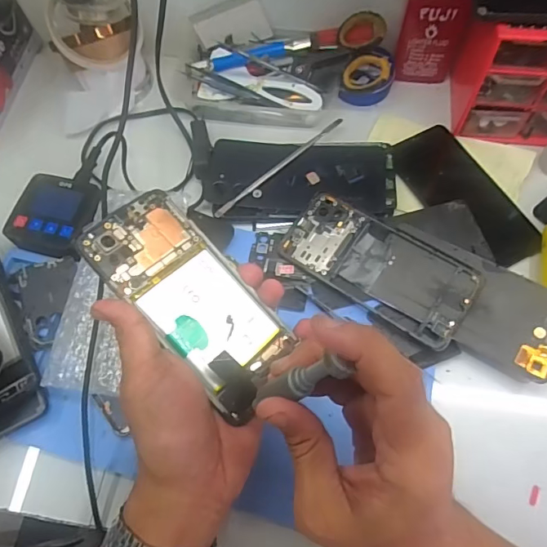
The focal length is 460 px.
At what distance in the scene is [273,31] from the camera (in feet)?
1.604

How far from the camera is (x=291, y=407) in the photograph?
228 millimetres

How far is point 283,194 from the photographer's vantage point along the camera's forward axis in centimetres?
42.6

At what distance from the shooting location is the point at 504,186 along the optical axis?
0.434m

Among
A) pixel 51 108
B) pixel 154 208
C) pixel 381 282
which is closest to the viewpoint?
pixel 154 208

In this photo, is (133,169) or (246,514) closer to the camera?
(246,514)

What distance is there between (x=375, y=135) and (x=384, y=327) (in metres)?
0.210

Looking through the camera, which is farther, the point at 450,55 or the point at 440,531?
the point at 450,55

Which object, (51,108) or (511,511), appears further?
(51,108)

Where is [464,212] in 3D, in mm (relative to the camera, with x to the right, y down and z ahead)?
(173, -55, 411)

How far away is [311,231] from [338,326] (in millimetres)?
220

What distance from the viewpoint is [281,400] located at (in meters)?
0.229

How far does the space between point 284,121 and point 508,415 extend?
34.1cm

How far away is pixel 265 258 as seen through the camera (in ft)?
1.327

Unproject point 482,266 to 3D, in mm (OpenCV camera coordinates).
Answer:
(170, -6, 370)

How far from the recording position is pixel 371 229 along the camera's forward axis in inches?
15.66

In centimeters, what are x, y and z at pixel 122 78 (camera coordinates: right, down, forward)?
(-15.7, -20.1, 47.1)

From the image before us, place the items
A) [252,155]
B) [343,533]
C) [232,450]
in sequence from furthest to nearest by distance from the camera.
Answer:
[252,155], [232,450], [343,533]

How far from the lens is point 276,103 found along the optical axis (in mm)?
468

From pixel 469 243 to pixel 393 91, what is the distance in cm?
20.2

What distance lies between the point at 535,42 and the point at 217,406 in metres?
0.365

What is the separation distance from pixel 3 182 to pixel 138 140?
144mm

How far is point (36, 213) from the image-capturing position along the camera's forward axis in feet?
1.310
